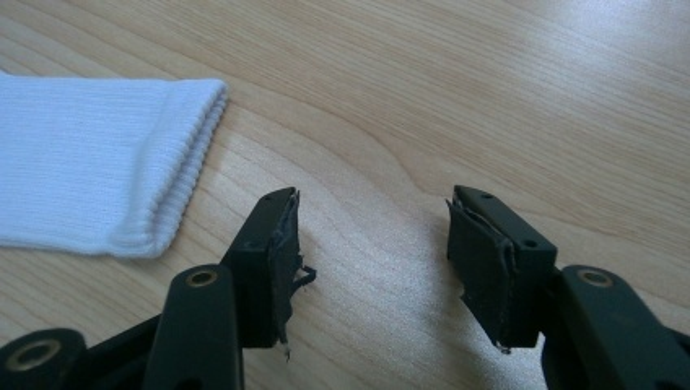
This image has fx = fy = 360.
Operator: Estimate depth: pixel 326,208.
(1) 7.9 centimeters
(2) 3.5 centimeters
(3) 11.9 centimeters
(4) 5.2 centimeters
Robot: (3)
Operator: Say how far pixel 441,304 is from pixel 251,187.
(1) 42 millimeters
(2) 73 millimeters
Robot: (2)
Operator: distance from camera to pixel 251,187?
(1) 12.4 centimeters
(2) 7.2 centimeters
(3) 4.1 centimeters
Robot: (1)
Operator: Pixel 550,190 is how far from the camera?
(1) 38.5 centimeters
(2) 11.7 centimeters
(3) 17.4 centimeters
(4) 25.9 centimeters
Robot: (2)
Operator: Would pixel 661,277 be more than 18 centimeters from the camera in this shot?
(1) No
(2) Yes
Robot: (1)
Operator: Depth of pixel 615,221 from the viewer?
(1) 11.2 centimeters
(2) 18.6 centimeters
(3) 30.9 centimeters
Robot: (1)
